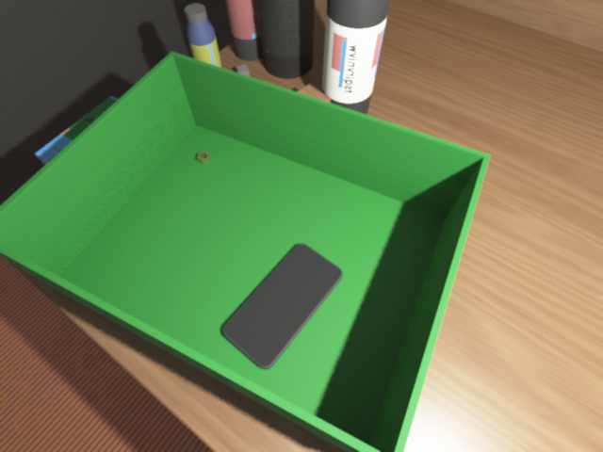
farther object (the phone located at x=282, y=305 | the bottle located at x=202, y=35): bottle
the spot at x=198, y=66 observed depth (centimeters): 46
camera-to-spot at x=57, y=282 distance (centimeters): 30
d_depth(the spot at x=14, y=105, the spot at x=487, y=190) (centimeters): 26
greater camera distance (the spot at x=206, y=191, the spot at x=350, y=317): spot at x=206, y=191
Euclidean the spot at x=57, y=282–the phone located at x=282, y=305 (centimeters): 21
